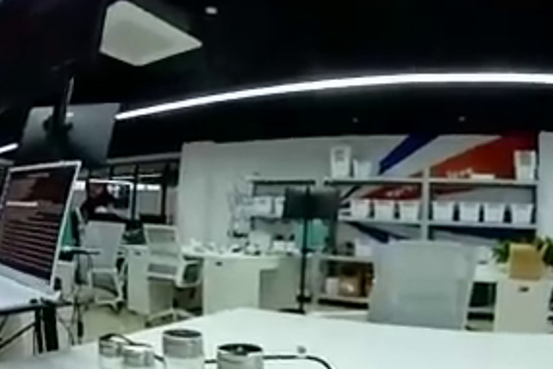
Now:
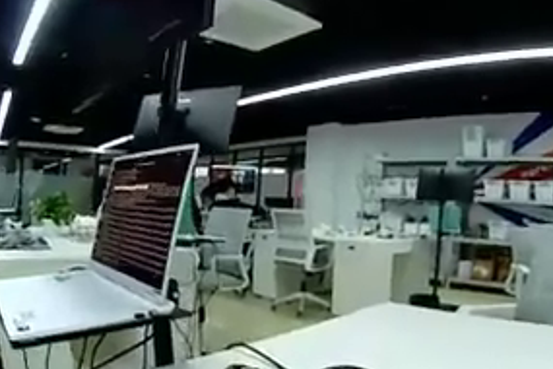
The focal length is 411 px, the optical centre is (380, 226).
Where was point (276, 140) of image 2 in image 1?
[151, 156]
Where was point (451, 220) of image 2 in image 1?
[315, 236]
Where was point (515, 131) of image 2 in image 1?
[382, 152]
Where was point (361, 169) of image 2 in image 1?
[232, 188]
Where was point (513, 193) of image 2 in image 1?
[378, 212]
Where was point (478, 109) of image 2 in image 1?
[348, 131]
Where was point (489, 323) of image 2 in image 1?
[331, 323]
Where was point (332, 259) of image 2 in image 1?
[202, 275]
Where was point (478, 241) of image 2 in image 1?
[343, 258]
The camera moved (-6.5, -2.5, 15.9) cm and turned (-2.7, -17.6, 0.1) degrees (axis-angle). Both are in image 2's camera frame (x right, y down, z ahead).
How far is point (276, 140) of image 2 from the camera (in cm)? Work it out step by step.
Match in image 1: (151, 156)
Lens distortion: too large to triangulate
Depth ≈ 540.7 cm
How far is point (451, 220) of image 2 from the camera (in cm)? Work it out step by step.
Match in image 1: (315, 236)
Lens distortion: small
With the camera's turn undone = (315, 236) rotated by (2.7, 17.6, -0.1) degrees = (442, 216)
Parallax in x = 442 - 451 = -9 px, too small to triangulate
Depth ≈ 430.4 cm
